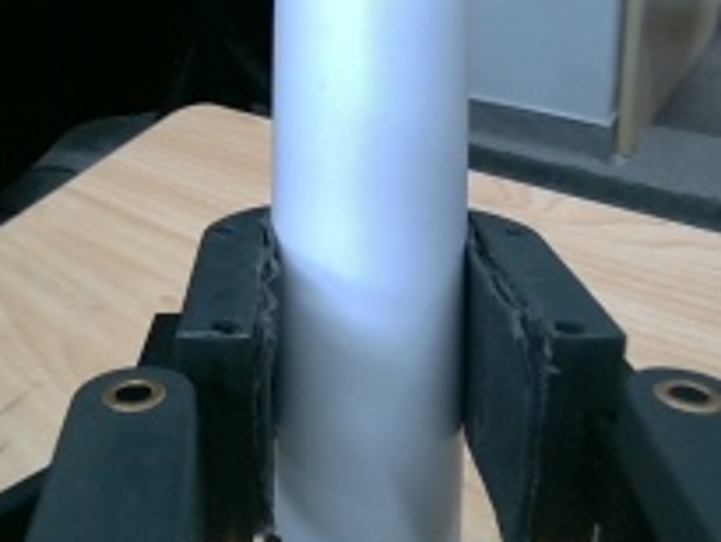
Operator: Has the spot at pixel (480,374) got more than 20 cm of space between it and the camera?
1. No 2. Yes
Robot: 1
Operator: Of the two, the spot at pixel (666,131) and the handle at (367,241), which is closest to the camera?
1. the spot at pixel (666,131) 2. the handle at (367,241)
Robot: 2
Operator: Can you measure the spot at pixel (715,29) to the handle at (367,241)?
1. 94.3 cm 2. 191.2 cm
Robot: 2
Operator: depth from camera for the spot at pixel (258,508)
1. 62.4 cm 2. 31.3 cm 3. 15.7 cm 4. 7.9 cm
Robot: 4
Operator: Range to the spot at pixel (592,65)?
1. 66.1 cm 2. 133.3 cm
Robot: 2
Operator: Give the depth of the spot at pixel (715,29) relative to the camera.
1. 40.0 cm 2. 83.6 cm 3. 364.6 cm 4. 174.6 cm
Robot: 4
